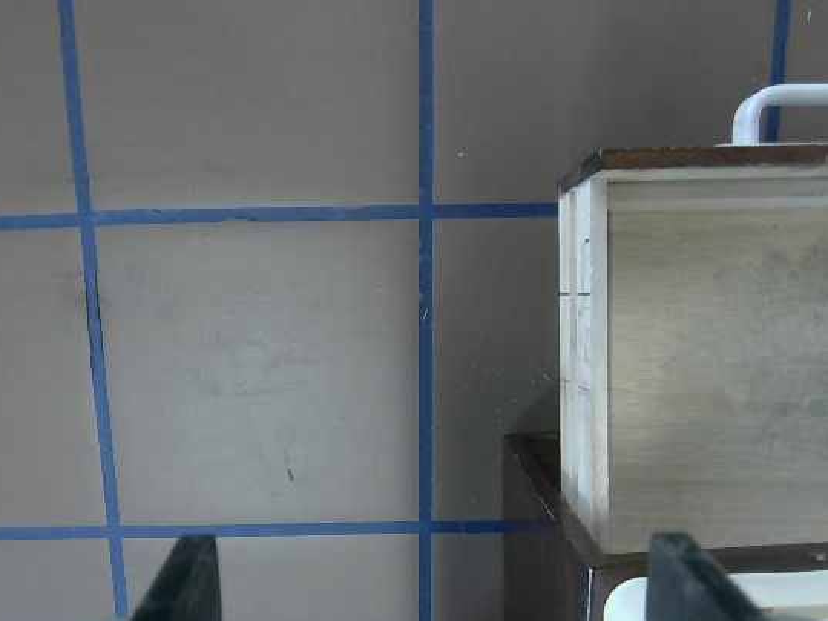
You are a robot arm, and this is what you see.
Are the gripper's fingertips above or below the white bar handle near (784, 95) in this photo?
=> below
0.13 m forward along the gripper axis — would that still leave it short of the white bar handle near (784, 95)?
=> yep
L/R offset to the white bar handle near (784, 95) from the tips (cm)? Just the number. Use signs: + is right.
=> +18.4
